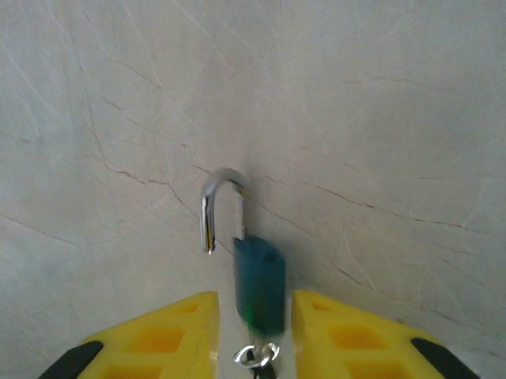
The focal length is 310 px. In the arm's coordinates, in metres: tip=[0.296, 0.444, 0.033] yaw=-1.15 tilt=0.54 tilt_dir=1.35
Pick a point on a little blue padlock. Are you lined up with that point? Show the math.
Little blue padlock: pixel (260, 276)
Going straight down, the gripper lands at: (254, 307)
Error right in the image ≈ 0.003 m
Error up in the image ≈ 0.011 m
Image right, in the arm's axes = (cos(yaw), sin(yaw)) = (cos(-1.15), sin(-1.15)) = (0.408, -0.913)
Image up, in the arm's axes = (-sin(yaw), cos(yaw)) = (0.913, 0.408)
Move = error right × image right + error up × image up = 0.003 × (0.408, -0.913) + 0.011 × (0.913, 0.408) = (0.011, 0.002) m
New position = tip + move = (0.296, 0.444) + (0.011, 0.002) = (0.307, 0.446) m
Distance to move = √(0.011² + 0.002²) = 0.011 m
Lined up (within 0.02 m)? 0.011 < 0.02, so yes
